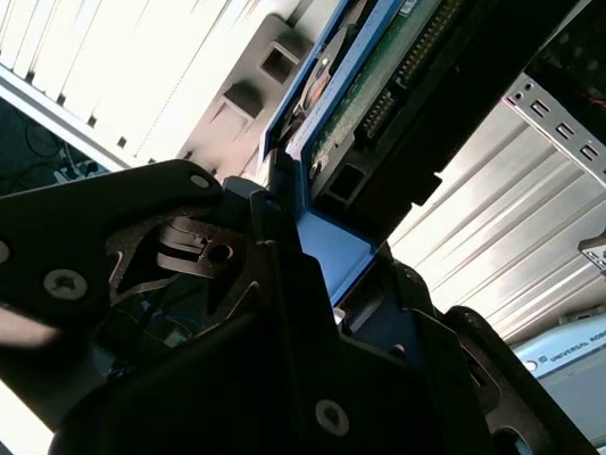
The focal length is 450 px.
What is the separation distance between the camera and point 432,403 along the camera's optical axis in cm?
8.6

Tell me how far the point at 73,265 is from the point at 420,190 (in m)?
0.09

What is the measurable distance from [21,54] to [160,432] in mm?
536

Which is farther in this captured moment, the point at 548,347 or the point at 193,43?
the point at 548,347

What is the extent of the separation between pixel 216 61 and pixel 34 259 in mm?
419

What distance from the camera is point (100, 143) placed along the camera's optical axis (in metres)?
0.51

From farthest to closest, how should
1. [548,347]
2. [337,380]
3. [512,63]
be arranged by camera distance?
[548,347] > [512,63] > [337,380]

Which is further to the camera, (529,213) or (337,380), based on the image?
(529,213)

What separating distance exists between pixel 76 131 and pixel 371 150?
1.568 feet

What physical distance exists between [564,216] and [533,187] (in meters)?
0.05

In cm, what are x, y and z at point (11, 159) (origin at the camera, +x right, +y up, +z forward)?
(-97.3, 22.7, 144.3)

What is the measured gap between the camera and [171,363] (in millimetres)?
70

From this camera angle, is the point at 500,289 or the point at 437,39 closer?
the point at 437,39

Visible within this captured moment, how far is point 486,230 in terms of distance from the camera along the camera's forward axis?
0.51 metres

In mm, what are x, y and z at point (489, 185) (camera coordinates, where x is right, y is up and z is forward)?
(197, 44, 488)

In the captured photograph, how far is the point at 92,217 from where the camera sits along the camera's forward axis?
0.274 feet

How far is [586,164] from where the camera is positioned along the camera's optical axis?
0.29 m

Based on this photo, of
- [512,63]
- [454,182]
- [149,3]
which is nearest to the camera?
[512,63]

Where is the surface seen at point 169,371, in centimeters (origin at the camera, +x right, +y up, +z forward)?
(-2.1, -2.2, 6.8)

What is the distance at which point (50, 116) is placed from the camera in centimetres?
49.5

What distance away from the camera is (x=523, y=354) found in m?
0.56

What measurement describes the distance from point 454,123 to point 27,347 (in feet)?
0.35

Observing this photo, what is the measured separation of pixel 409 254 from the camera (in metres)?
0.54
